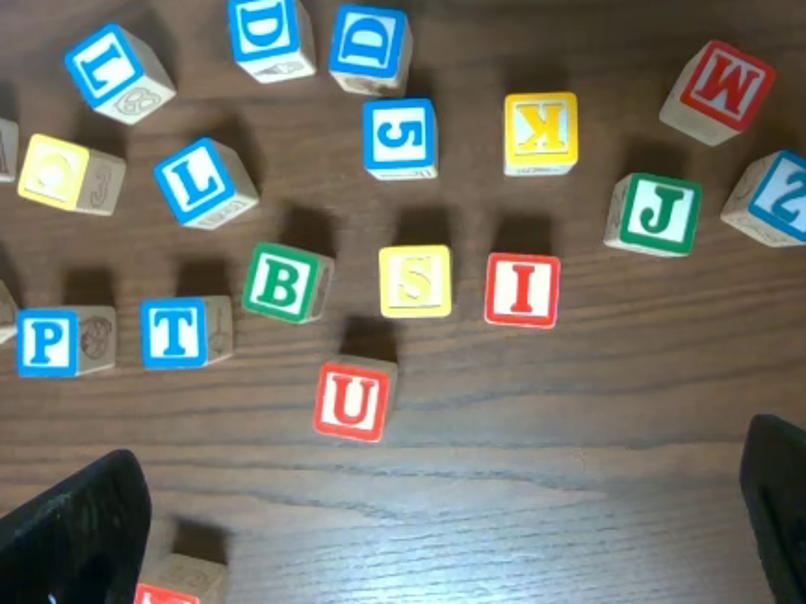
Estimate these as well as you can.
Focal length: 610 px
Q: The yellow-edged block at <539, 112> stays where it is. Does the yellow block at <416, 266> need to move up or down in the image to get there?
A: Up
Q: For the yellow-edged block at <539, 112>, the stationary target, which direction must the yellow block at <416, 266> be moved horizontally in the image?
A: Right
